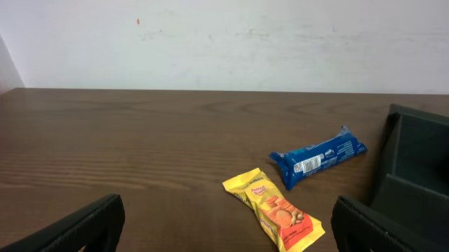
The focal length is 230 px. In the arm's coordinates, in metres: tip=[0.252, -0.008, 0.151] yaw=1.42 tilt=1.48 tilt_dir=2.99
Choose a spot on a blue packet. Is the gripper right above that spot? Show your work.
Blue packet: at (307, 160)
Going straight down, the gripper lands: below the image
Gap right in the image ≈ 0.116 m
Gap up in the image ≈ 0.181 m
Image right, in the arm's axes = (cos(yaw), sin(yaw)) = (cos(1.42), sin(1.42)) = (0.150, 0.989)
Image up, in the arm's axes = (-sin(yaw), cos(yaw)) = (-0.989, 0.150)
Move = gap right * image right + gap up * image up = 0.116 * (0.150, 0.989) + 0.181 * (-0.989, 0.150) = (-0.162, 0.142) m
Target = tip + move = (0.252, -0.008) + (-0.162, 0.142) = (0.090, 0.134) m
Length of the move = sqrt((-0.162)^2 + 0.142^2) = 0.215 m
Lined up (within 0.02 m)? 0.215 >= 0.02, so no
